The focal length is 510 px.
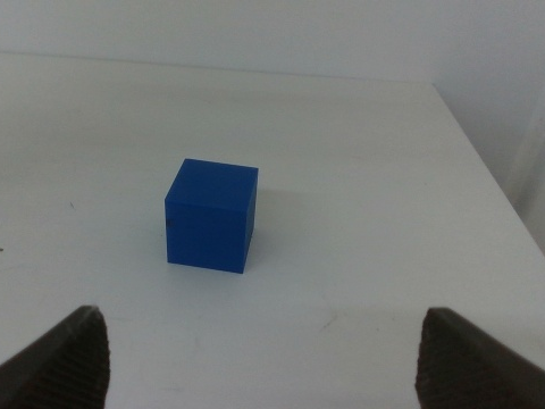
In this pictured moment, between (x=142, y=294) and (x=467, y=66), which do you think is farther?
(x=467, y=66)

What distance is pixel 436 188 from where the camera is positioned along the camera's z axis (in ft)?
1.418

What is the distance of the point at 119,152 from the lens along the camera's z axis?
0.436 meters

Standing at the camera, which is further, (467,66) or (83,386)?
(467,66)

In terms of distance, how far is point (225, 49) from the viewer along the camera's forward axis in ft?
1.983

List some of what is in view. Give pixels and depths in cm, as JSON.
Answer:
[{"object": "blue cube", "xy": [208, 214], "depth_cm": 29.8}]

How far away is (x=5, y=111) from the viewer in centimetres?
48.0

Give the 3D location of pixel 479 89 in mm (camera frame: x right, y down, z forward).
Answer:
(244, -136, 633)

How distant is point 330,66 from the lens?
0.617m

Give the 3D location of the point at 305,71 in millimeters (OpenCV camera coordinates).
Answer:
(40, -160, 620)

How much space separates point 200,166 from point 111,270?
87 mm

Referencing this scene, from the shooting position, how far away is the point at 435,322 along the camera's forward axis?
0.111 m

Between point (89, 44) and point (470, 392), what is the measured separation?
0.608 meters

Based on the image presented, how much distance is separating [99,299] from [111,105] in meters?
0.278

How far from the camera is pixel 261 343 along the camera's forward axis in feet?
0.915

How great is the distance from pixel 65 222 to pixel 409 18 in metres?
0.438

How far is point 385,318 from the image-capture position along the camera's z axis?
304 millimetres

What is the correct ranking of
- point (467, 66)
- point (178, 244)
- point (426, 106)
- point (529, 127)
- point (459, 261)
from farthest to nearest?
point (529, 127) → point (467, 66) → point (426, 106) → point (459, 261) → point (178, 244)
